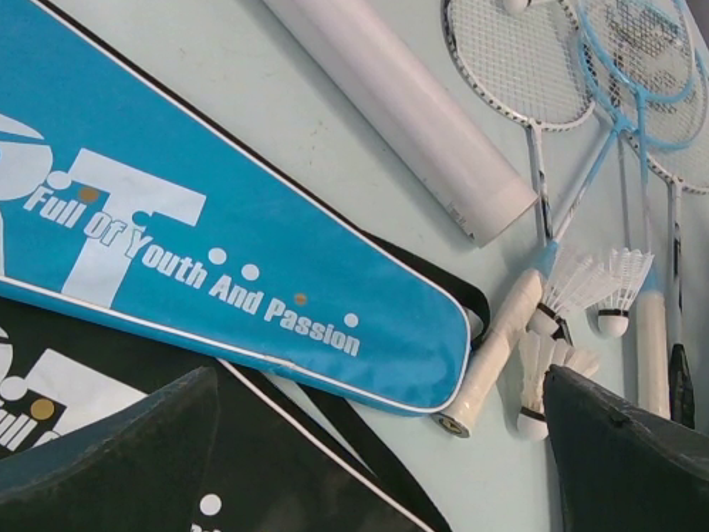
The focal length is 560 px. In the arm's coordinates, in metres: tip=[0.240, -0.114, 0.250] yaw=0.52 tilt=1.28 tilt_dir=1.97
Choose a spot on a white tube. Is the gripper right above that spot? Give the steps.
White tube: pixel (320, 7)
Going straight down, the gripper lands at: (244, 467)
Offset right in the picture ≈ 0.019 m
Offset up in the picture ≈ 0.352 m
Picture right, in the arm's axes = (cos(yaw), sin(yaw)) = (cos(0.52), sin(0.52)) = (0.868, 0.497)
Picture up, in the arm's axes = (-sin(yaw), cos(yaw)) = (-0.497, 0.868)
Move = offset right · picture right + offset up · picture up = 0.019 · (0.868, 0.497) + 0.352 · (-0.497, 0.868) = (-0.158, 0.315) m
Goal = tip + move = (0.240, -0.114) + (-0.158, 0.315) = (0.082, 0.201) m
Length of the move = √((-0.158)² + 0.315²) = 0.352 m
Lined up (within 0.02 m)? 0.352 ≥ 0.02, so no
